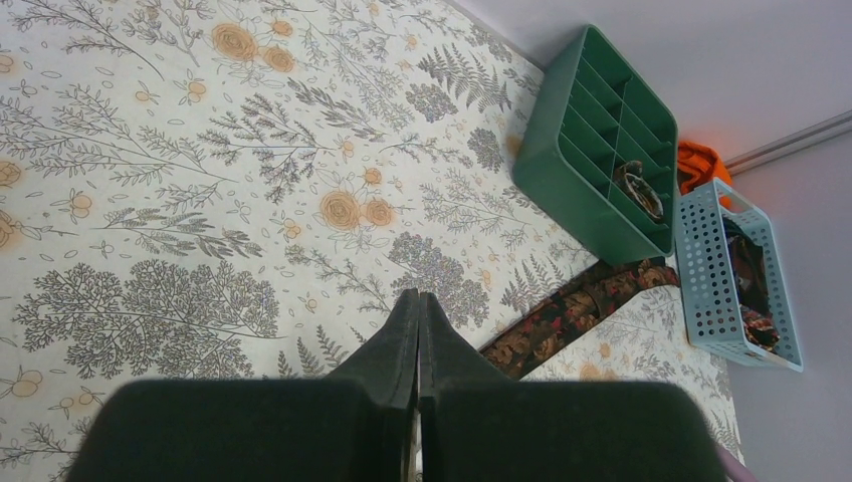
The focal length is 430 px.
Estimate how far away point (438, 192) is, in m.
0.478
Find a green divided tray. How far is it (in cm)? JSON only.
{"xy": [602, 123], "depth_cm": 61.8}
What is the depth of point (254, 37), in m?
0.406
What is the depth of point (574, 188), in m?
0.514
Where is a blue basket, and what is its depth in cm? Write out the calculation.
Position in the image: (711, 303)
Endpoints: (709, 184), (748, 365)
Size in the image = sqrt((748 - 709)^2 + (365 - 184)^2) = 185 px
Real size ≈ 30.6 cm
Distance from the camera = focal length * real size / size in the image = 430 * 30.6 / 185 = 71.1 cm
